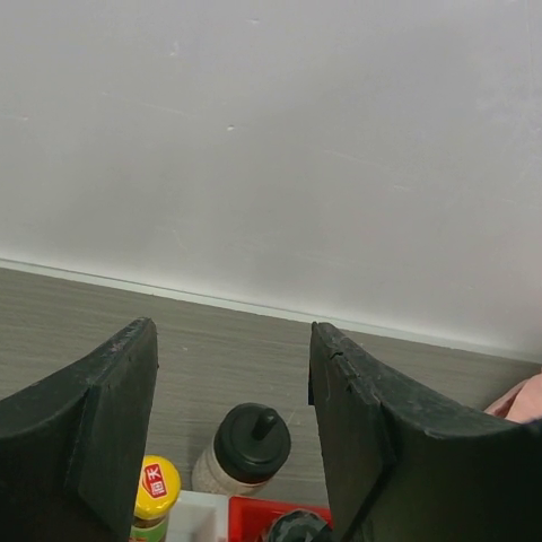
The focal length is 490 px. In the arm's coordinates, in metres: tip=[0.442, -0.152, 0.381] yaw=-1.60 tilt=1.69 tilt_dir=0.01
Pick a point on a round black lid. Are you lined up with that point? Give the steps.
Round black lid: at (252, 439)
Going straight down, the gripper lands: below the picture
Offset right in the picture ≈ 0.090 m
Offset up in the picture ≈ 0.101 m
Picture right, in the arm's axes = (cos(yaw), sin(yaw)) = (cos(-1.60), sin(-1.60)) = (-0.029, -1.000)
Picture up, in the arm's axes = (-sin(yaw), cos(yaw)) = (1.000, -0.029)
Move = offset right × picture right + offset up × picture up = 0.090 × (-0.029, -1.000) + 0.101 × (1.000, -0.029) = (0.098, -0.093) m
New position = tip + move = (0.442, -0.152) + (0.098, -0.093) = (0.540, -0.245) m
Length of the move = √(0.098² + (-0.093)²) = 0.135 m
Lined up (within 0.02 m)? 0.135 ≥ 0.02, so no
